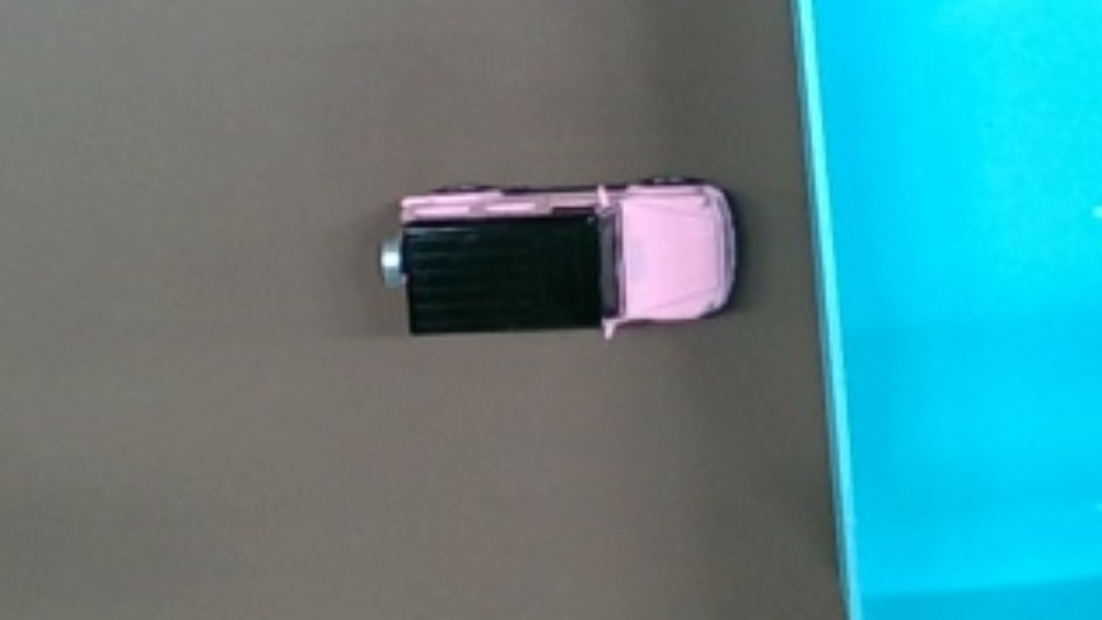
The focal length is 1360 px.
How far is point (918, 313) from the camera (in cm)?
53.6
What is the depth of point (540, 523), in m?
0.56
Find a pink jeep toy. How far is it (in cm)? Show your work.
Position in the image: (481, 257)
Opposite edges: (382, 266), (732, 253)
Size in pixels = sqrt((732 - 382)**2 + (266 - 253)**2) = 350 px
Physical size ~ 13.1 cm
Depth = focal length * physical size / size in pixels = 1360 * 13.1 / 350 = 50.9 cm
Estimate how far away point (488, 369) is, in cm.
54.5
